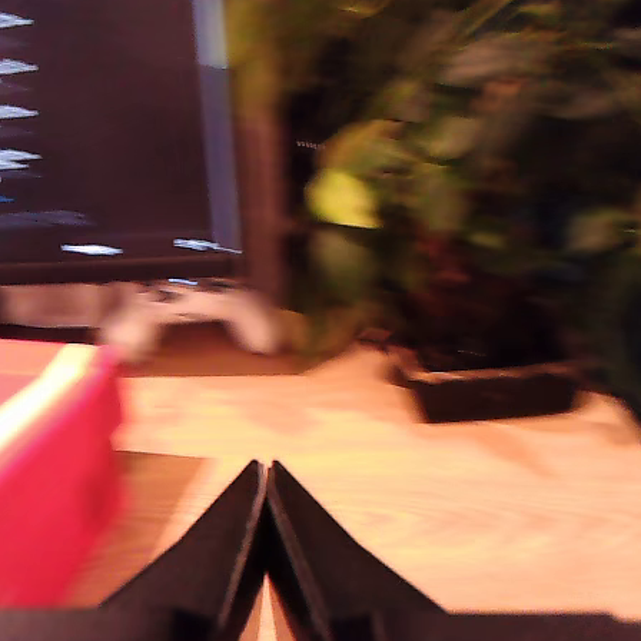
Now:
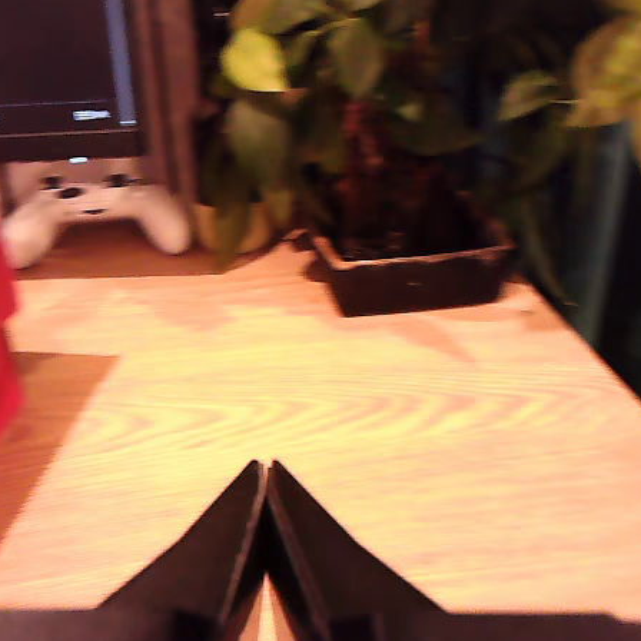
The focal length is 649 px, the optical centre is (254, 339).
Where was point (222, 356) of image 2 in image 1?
[305, 462]
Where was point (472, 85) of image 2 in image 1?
[546, 213]
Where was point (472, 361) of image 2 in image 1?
[552, 478]
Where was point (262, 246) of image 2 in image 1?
[345, 347]
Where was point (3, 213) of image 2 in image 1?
[107, 313]
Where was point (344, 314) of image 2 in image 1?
[422, 420]
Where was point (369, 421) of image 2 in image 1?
[448, 538]
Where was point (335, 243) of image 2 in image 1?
[415, 352]
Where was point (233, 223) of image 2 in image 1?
[318, 327]
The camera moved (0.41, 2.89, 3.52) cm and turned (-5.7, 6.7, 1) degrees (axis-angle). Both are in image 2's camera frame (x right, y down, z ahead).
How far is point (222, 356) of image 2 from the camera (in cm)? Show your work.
In image 1: (305, 462)
Lens distortion: small
Corrected for the turn = (305, 462) rotated by (5.7, -6.7, -1) degrees = (230, 396)
Shift in y = 396 − 356 = 40 px
Pixels from centre = 396 − 339 = 57 px
Depth = (focal length × move down − pixels from centre × move ahead) ÷ shift = (649 × 2.89 − 57 × 3.52) ÷ 40 = (1875.61 − 200.64) ÷ 40 = 1674.97 ÷ 40 = 41.9 cm
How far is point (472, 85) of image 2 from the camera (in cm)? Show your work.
In image 1: (546, 213)
Lens distortion: small
Corrected for the turn = (546, 213) rotated by (5.7, -6.7, -1) degrees = (462, 147)
Shift in y = 147 − 85 = 62 px
Pixels from centre = 147 − 339 = -192 px
Depth = (focal length × move down − pixels from centre × move ahead) ÷ shift = (649 × 2.89 − (-192) × 3.52) ÷ 62 = (1875.61 − (-675.84)) ÷ 62 = 2551.45 ÷ 62 = 41.2 cm
